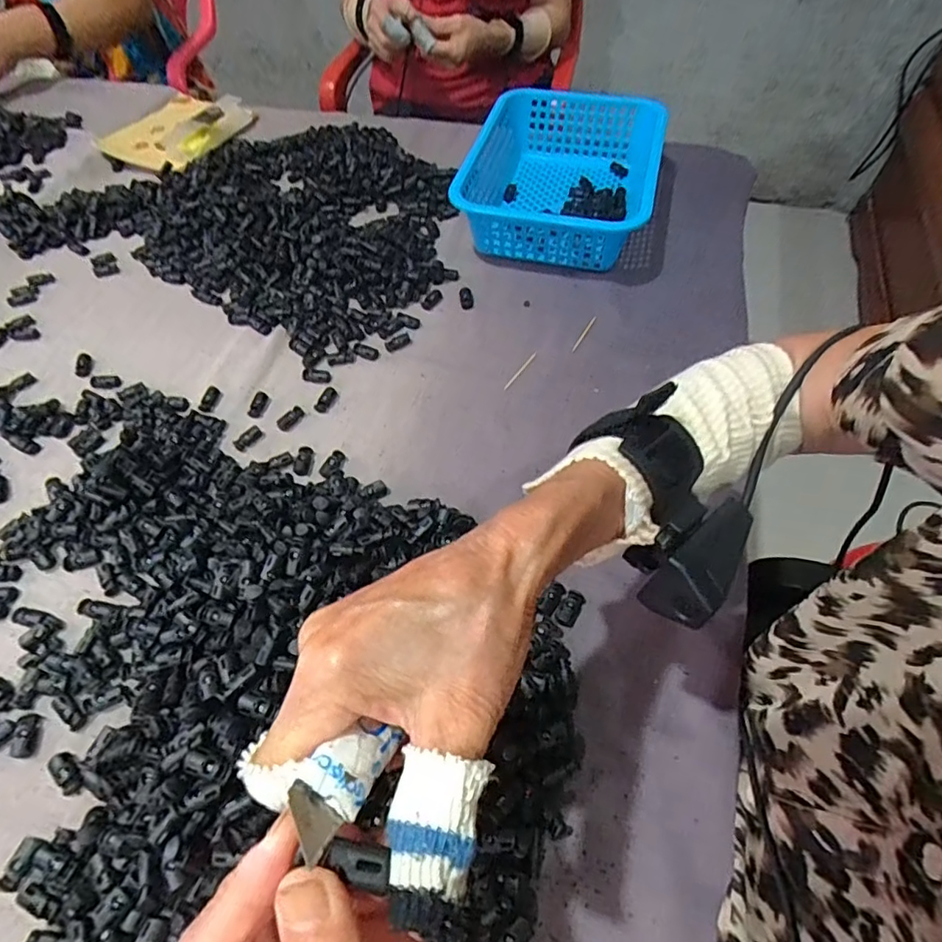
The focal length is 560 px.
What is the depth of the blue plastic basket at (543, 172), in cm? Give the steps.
Opposite edges: (451, 182), (658, 180)
True size: about 25.3 cm
Apparent size = sqrt((658 - 451)^2 + (182 - 180)^2) = 207 px
Distance = focal length * true size / apparent size = 560 * 25.3 / 207 = 68.4 cm
